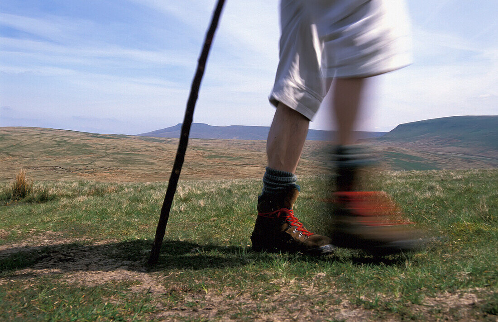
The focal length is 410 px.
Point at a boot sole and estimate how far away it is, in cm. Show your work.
Position in the image: (307, 252)
Opposite edges: (253, 249), (333, 249)
Size in the image = 333 - 253 = 80 px
Real size ≈ 28.5 cm
Depth = focal length · real size / size in the image = 410 · 28.5 / 80 = 146.1 cm
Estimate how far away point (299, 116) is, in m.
1.39
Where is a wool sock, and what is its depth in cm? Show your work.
Position in the image: (278, 182)
Opposite edges: (263, 183), (297, 178)
Size in the image = √((297 - 263)² + (183 - 178)²) = 34 px
Real size ≈ 12.2 cm
Depth = focal length · real size / size in the image = 410 · 12.2 / 34 = 147.1 cm
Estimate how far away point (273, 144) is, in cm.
141.4
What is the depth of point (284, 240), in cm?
149.3
